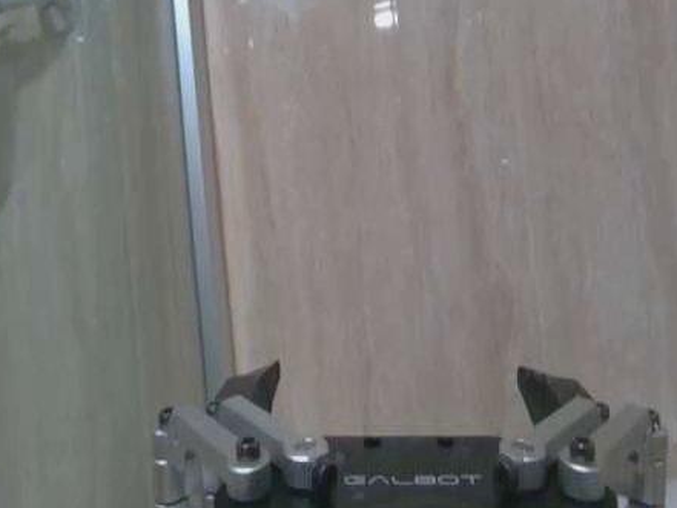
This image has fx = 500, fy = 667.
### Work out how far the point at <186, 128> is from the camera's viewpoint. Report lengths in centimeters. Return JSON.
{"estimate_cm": 68.9}

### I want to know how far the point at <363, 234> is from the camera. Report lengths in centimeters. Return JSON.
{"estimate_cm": 68.9}

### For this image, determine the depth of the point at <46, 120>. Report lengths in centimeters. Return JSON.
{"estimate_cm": 54.5}

